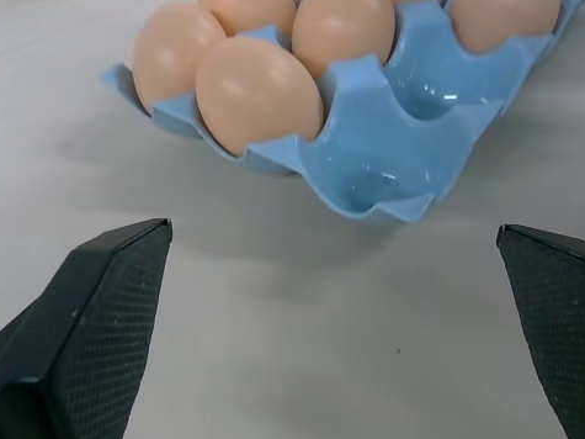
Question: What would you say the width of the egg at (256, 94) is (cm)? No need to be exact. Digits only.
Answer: 4

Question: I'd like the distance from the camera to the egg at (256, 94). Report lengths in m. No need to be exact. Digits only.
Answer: 0.15

